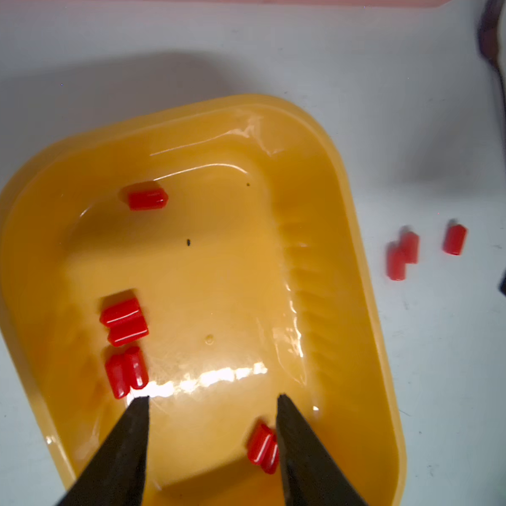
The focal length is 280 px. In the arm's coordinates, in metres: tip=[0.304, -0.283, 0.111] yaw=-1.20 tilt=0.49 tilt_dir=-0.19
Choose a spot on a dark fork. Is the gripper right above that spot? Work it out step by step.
Dark fork: at (491, 18)
Spot straight below the gripper: (173, 321)
Offset right in the picture ≈ 0.266 m
Offset up in the picture ≈ 0.221 m
Picture right, in the arm's axes = (cos(yaw), sin(yaw)) = (cos(-1.20), sin(-1.20)) = (0.362, -0.932)
Picture up, in the arm's axes = (-sin(yaw), cos(yaw)) = (0.932, 0.362)
Move = offset right · picture right + offset up · picture up = 0.266 · (0.362, -0.932) + 0.221 · (0.932, 0.362) = (0.302, -0.168) m
Target = tip + move = (0.304, -0.283) + (0.302, -0.168) = (0.606, -0.451) m
Distance to move = √(0.302² + (-0.168)²) = 0.346 m
Lined up (within 0.02 m)? 0.346 ≥ 0.02, so no
